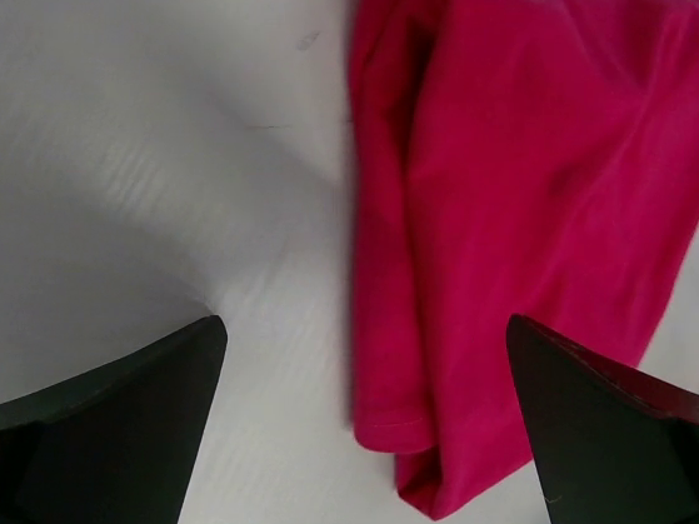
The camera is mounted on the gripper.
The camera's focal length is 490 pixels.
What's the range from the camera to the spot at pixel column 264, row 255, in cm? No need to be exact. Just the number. 16
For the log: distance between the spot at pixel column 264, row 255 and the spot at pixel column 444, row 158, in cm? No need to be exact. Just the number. 6
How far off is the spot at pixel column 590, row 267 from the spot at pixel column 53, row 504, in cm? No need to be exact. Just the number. 21
